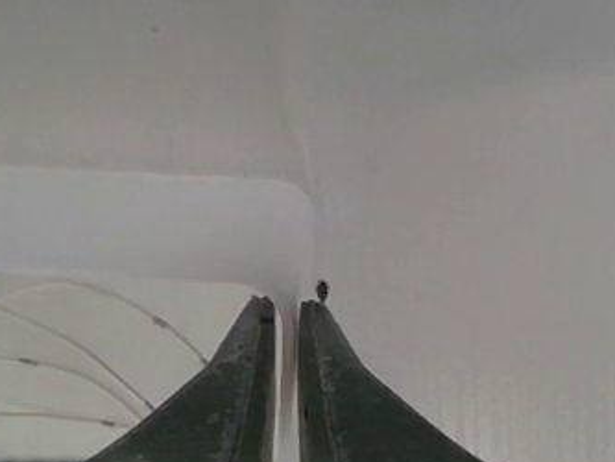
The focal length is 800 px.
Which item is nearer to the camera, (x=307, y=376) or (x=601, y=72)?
(x=307, y=376)

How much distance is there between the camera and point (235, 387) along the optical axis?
0.323ft

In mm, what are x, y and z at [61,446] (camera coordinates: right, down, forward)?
(-65, 57, 211)

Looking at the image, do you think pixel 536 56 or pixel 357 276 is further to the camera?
pixel 357 276

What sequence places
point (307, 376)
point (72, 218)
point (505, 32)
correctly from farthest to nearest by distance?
1. point (72, 218)
2. point (505, 32)
3. point (307, 376)

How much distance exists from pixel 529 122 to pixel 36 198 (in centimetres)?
11.5

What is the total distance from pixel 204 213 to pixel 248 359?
84 mm

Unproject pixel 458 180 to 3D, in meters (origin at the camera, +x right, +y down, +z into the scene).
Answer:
(0.034, -0.012, 0.180)

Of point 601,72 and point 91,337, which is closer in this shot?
point 601,72

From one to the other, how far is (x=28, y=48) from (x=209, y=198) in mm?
53

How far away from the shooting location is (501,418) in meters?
0.200

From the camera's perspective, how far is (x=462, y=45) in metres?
0.170

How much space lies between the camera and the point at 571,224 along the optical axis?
0.596ft

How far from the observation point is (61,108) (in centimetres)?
18.2

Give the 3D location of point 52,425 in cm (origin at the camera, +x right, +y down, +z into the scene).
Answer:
(-6.7, 5.1, 20.9)

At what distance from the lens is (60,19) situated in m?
0.175

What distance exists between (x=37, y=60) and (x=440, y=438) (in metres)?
0.134

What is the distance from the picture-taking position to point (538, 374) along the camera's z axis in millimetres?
195

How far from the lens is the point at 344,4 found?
0.555ft

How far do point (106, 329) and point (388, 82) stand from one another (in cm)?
9.2

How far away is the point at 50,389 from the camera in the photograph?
20.6 centimetres

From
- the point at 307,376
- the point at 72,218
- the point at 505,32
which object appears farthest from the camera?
the point at 72,218

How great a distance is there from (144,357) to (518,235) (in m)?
0.096
